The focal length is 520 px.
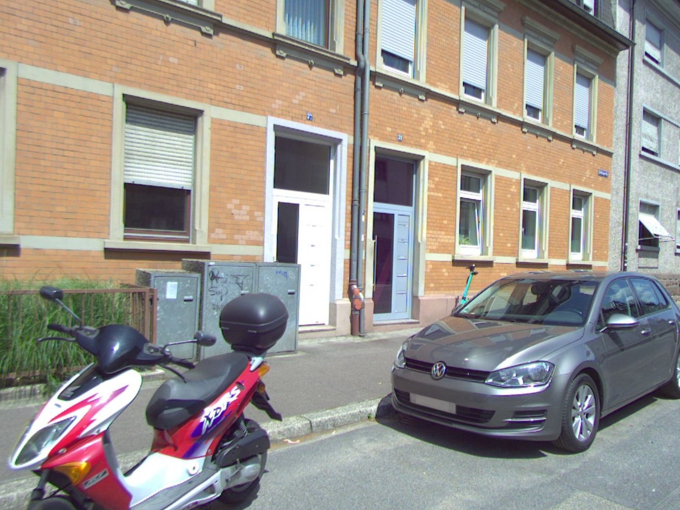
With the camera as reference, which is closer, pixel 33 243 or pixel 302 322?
pixel 33 243

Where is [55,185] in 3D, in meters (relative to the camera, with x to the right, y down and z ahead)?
(-3.53, -0.83, 6.47)

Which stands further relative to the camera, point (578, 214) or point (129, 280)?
point (578, 214)

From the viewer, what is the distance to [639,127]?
1668cm

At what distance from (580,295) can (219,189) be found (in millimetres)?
5125

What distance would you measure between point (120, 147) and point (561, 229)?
11.1 meters

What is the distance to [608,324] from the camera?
15.1 ft

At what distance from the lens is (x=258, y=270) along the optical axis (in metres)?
7.08

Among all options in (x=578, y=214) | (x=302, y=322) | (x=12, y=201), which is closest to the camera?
(x=12, y=201)

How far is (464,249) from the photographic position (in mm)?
11525

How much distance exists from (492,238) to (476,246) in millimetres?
403

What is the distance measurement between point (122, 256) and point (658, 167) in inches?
698

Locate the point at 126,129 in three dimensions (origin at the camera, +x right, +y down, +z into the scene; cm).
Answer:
(-290, -164, 709)

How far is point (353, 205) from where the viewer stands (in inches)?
363

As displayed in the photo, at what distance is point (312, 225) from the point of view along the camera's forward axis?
8966mm

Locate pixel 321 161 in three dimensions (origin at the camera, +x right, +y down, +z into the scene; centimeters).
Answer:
(-35, -167, 965)

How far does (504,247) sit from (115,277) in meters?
8.61

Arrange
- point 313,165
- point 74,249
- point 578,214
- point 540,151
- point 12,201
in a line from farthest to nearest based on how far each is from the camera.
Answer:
1. point 578,214
2. point 540,151
3. point 313,165
4. point 74,249
5. point 12,201

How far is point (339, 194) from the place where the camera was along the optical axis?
9.08m

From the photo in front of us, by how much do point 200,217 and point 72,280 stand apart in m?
2.22

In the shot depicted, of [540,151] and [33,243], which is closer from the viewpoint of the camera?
[33,243]

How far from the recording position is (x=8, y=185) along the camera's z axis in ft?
20.1

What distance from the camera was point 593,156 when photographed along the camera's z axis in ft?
48.2
